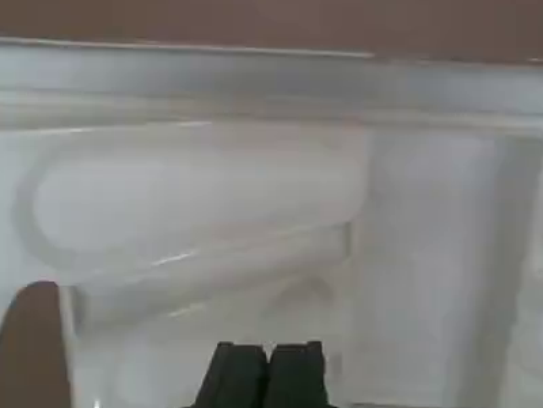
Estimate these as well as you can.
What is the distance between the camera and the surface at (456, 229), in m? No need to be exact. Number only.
0.34
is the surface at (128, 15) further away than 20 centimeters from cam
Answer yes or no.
Yes.
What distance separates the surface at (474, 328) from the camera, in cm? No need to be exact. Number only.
36
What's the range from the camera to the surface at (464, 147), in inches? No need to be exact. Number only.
13
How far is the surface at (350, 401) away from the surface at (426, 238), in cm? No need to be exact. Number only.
14
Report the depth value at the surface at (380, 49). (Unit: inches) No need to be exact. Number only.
14
